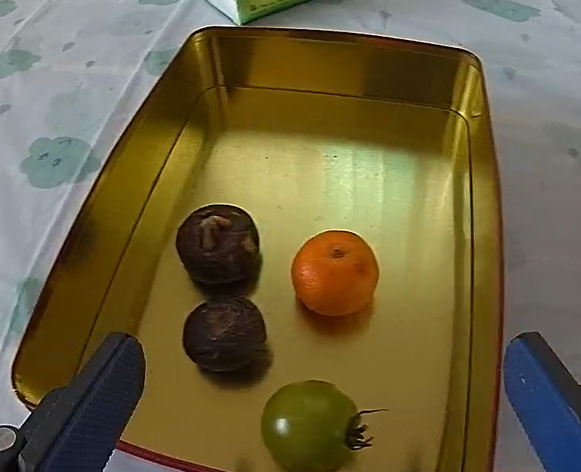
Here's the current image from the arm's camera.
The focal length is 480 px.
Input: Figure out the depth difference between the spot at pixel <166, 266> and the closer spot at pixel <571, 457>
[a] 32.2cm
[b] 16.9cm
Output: [b]
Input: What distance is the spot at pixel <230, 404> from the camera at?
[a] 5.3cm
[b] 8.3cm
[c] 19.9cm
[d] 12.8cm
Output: [c]
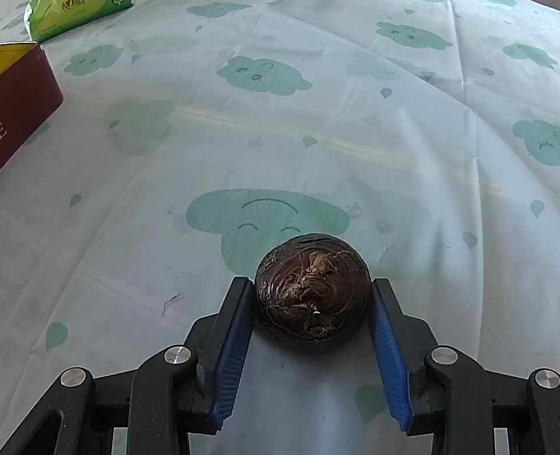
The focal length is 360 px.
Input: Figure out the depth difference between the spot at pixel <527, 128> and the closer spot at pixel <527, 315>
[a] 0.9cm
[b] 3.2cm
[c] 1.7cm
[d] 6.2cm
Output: [d]
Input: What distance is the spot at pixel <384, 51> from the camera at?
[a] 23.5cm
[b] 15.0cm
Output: [a]
